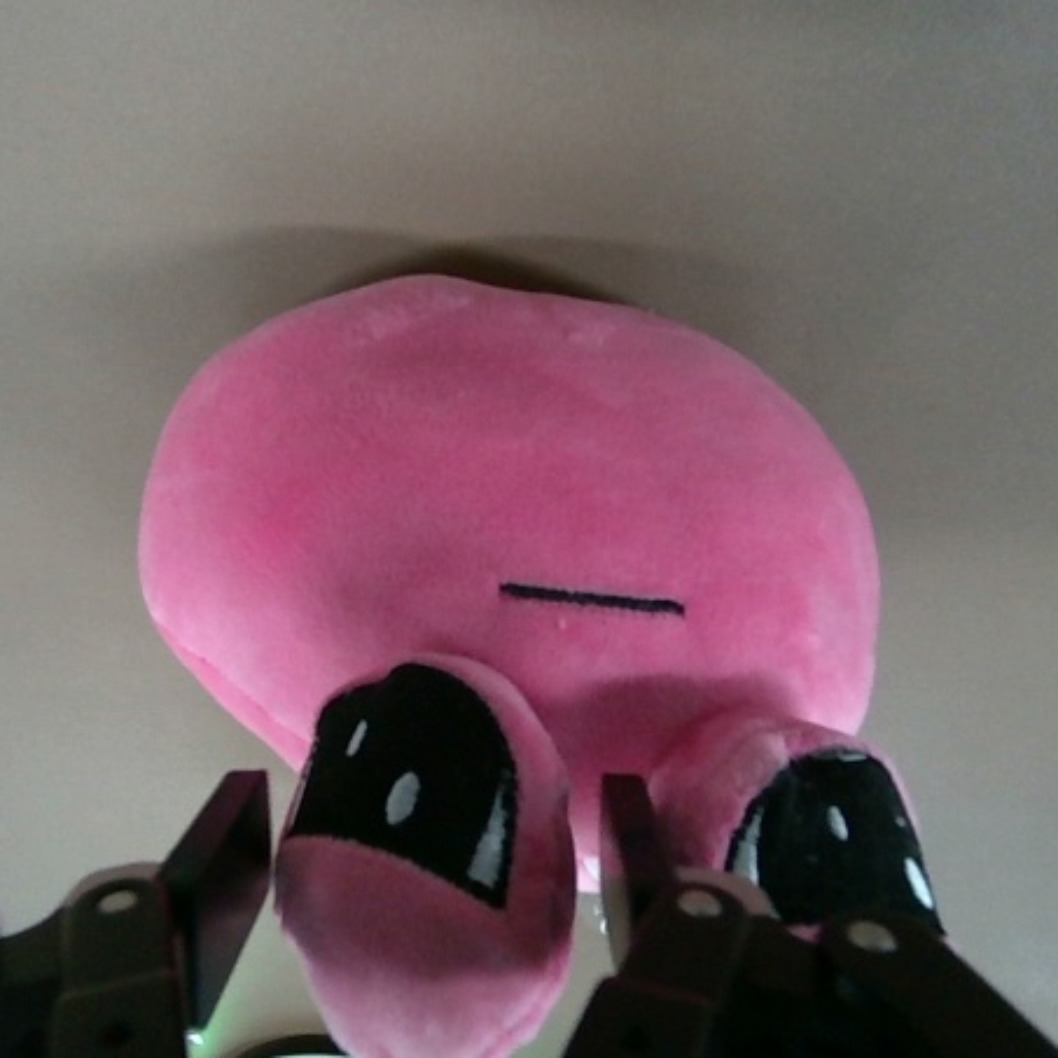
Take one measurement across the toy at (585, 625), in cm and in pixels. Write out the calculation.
Physical size ≈ 14.6 cm
Edge pixels: (247, 726), (872, 541)
Apparent size = √((872 − 247)² + (726 − 541)²) = 652 px
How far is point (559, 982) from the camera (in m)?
0.133
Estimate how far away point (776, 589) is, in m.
0.176
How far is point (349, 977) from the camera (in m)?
0.124
